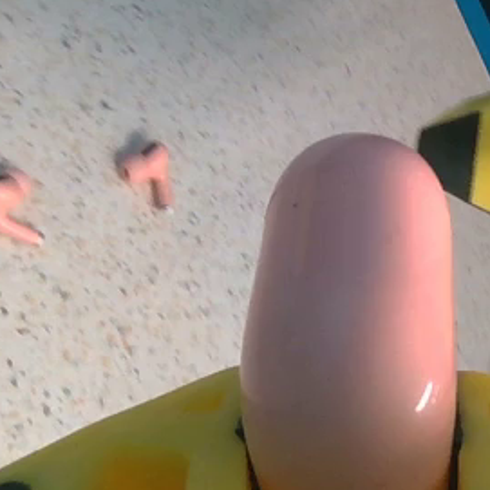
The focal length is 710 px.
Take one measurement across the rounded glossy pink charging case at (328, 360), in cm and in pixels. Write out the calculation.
Real size ≈ 2.1 cm
Opposite edges: (241, 360), (456, 360)
Apparent size = 456 - 241 = 215 px
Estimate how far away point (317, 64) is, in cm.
44.4
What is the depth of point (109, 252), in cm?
29.7
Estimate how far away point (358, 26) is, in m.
0.494
